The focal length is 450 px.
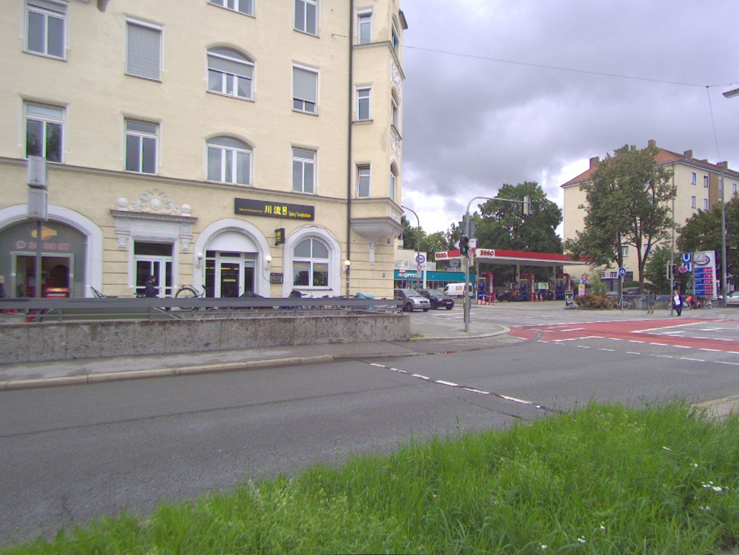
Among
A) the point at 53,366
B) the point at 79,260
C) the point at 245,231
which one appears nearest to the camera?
the point at 53,366

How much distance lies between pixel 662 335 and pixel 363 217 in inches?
494

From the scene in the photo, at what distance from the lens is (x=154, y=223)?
17.4 meters

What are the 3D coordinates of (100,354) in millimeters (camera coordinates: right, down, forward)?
(-5416, 1490, 9217)

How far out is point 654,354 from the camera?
10.4 meters

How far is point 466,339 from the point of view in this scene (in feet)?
42.1

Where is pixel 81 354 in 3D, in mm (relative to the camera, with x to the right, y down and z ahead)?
(-5720, 1462, 9101)

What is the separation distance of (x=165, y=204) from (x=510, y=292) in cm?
4512

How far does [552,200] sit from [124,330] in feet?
248

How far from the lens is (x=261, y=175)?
1943cm

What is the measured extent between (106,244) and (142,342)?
8.75m

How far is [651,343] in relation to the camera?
1253 cm

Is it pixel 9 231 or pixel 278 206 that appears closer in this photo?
pixel 9 231

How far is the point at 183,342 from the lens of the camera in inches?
394

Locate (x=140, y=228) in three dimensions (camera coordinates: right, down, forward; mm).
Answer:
(-8551, -1759, 17120)

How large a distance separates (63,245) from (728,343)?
69.4 feet

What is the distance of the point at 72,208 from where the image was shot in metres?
16.1

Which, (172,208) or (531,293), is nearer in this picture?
(172,208)

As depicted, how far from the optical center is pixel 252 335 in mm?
10784

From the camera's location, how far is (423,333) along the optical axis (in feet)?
43.6

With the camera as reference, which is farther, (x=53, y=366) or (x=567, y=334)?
(x=567, y=334)

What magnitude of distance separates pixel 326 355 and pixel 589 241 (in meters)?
34.7

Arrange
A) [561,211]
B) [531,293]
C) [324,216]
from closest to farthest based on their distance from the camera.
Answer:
[324,216], [531,293], [561,211]
